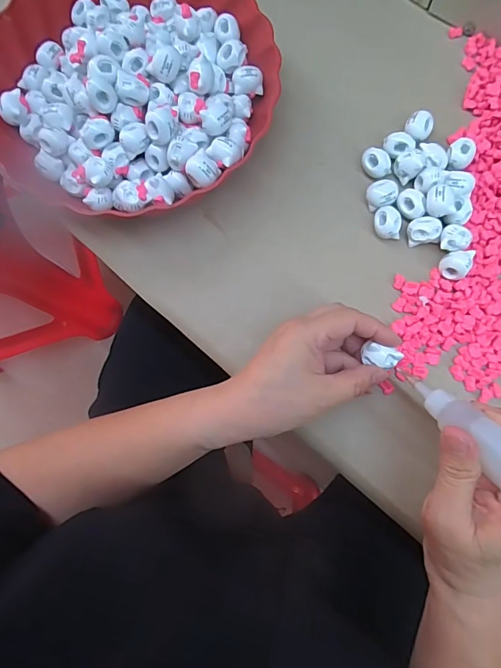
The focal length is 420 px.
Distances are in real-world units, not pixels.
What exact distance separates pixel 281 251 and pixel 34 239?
607mm

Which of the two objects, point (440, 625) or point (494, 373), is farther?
point (494, 373)

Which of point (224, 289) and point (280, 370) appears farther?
point (224, 289)

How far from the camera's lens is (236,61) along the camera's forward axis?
1.103 feet

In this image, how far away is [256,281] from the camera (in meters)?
0.341

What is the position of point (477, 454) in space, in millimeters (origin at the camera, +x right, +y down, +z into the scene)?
(122, 64, 228)

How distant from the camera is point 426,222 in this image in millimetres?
332

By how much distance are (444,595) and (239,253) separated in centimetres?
27.5

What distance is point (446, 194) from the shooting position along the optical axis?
12.63 inches

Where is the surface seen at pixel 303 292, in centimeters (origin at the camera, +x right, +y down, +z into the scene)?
(4.3, -3.4, 33.9)

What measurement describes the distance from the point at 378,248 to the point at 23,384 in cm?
114.9

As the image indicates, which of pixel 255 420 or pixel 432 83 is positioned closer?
pixel 255 420

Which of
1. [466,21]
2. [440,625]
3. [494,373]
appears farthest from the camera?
[466,21]

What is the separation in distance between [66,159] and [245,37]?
0.623 ft

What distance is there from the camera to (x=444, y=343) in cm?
32.7

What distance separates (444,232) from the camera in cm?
32.9

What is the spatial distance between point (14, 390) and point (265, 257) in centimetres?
121.7

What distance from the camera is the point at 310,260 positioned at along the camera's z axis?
0.344 meters

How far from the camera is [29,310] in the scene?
1107mm

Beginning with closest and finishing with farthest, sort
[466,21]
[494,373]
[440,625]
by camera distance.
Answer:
[440,625]
[494,373]
[466,21]

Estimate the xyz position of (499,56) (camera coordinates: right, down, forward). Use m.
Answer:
(0.225, -0.250, 0.365)

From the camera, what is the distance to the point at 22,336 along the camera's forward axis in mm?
1010

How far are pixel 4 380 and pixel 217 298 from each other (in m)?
1.164
